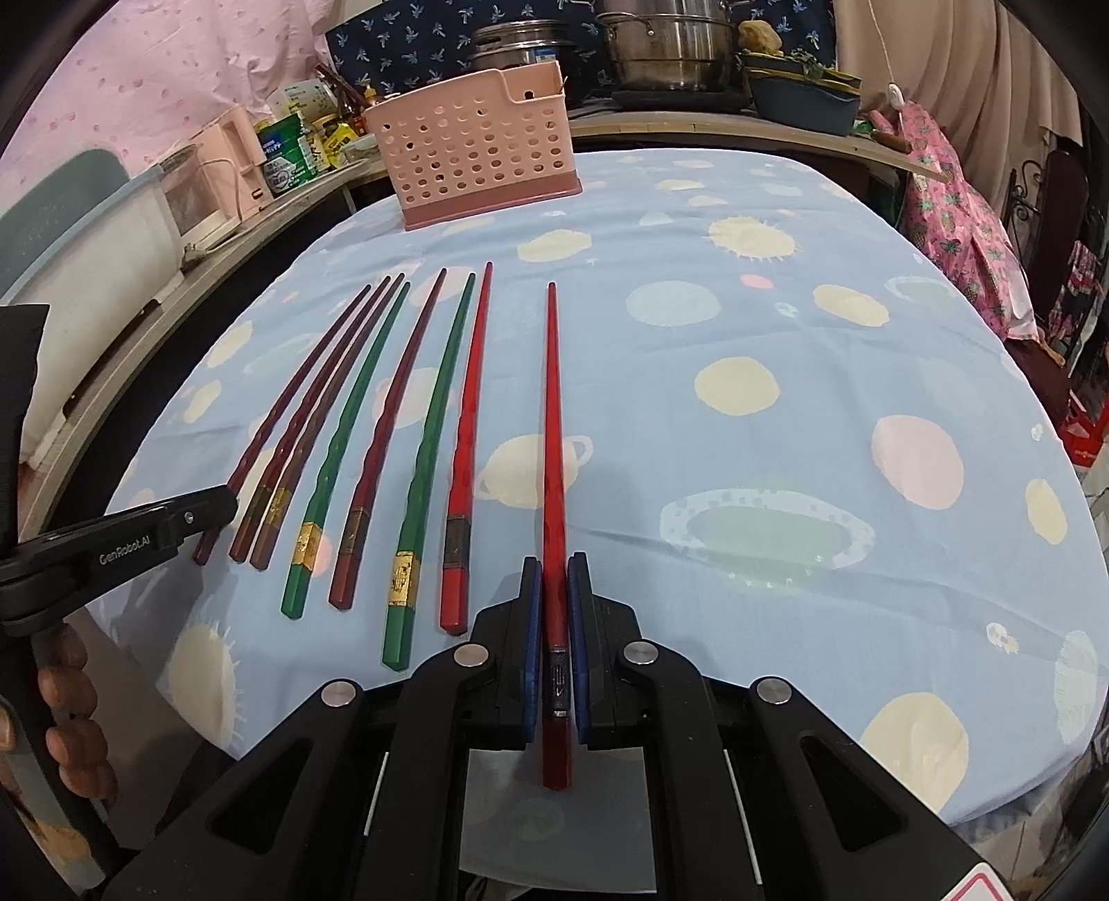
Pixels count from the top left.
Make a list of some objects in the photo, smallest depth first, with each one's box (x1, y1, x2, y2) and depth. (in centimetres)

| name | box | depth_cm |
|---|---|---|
| green chopstick | [382, 273, 476, 671] | 13.1 |
| green chopstick | [281, 282, 410, 619] | 15.4 |
| pink plastic basket | [365, 61, 582, 230] | 31.0 |
| green can | [258, 114, 315, 196] | 62.9 |

